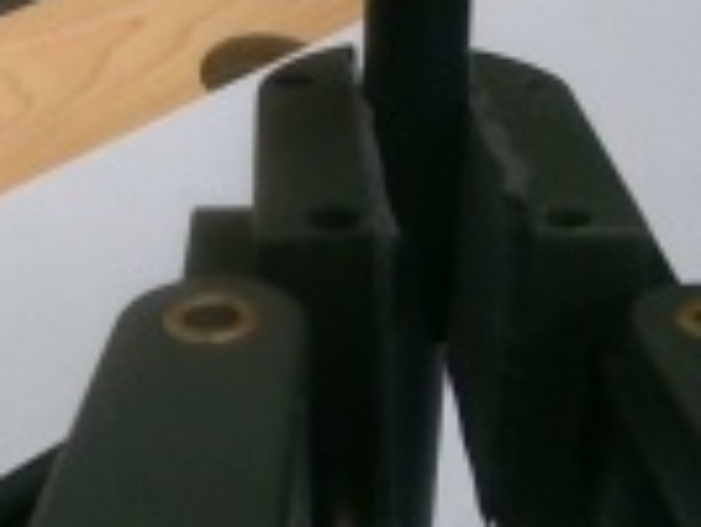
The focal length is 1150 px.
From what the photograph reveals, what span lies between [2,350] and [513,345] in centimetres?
23.6

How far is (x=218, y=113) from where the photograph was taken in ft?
1.230

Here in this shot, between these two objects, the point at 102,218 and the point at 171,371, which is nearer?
the point at 171,371

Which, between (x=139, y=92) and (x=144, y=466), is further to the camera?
(x=139, y=92)

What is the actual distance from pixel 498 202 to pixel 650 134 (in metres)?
0.320

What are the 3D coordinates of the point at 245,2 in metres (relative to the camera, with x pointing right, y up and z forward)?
(-0.042, 0.104, 0.454)

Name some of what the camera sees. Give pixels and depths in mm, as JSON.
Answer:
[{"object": "makeup brush", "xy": [419, 281], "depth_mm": 107}]

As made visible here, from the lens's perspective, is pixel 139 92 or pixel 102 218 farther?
pixel 139 92

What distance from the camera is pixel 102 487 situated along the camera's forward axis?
0.064 m

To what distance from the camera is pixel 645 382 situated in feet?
0.252

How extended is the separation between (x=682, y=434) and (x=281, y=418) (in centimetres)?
2.5

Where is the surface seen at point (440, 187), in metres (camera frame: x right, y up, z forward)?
(0.008, 0.007, 0.105)

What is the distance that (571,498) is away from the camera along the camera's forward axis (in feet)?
0.298

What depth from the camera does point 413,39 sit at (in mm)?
101

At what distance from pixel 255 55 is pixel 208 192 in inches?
3.99

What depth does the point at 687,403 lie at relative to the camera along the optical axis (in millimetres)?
71

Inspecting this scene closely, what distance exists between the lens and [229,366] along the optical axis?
0.074 meters

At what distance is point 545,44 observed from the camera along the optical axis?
1.393 feet
